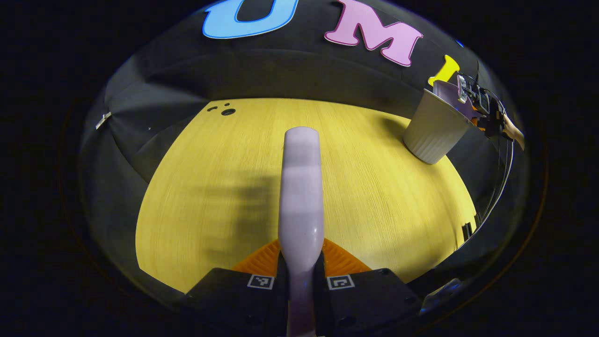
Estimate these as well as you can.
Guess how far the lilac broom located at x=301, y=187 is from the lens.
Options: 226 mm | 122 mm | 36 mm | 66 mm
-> 122 mm
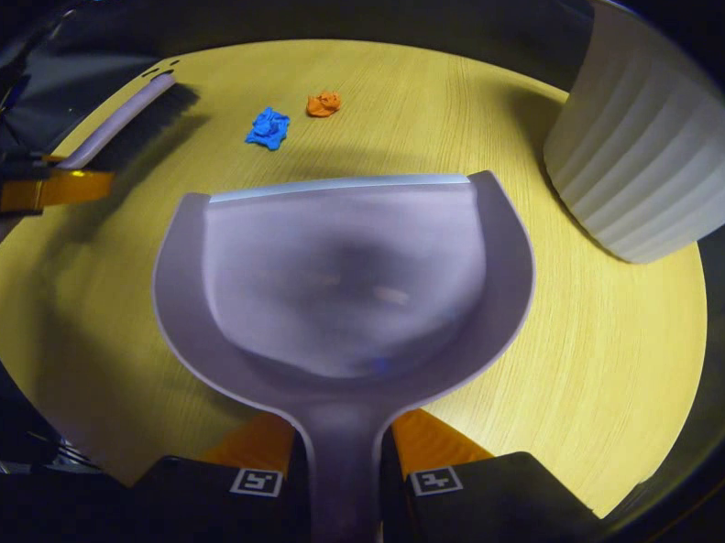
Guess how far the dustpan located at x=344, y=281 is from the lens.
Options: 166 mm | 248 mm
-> 166 mm
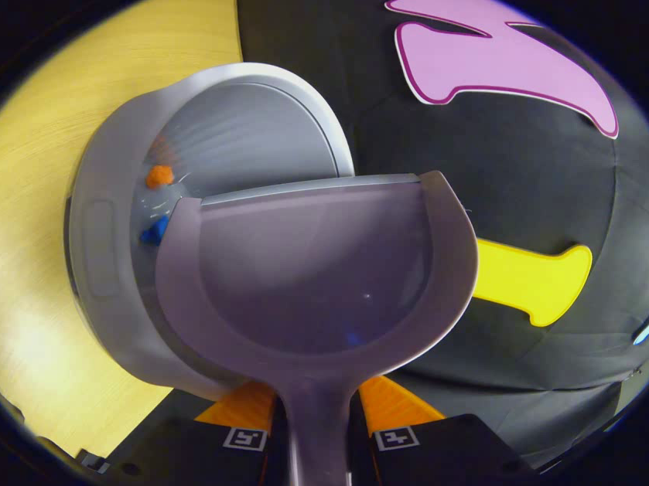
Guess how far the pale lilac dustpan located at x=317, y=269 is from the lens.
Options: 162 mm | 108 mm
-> 162 mm
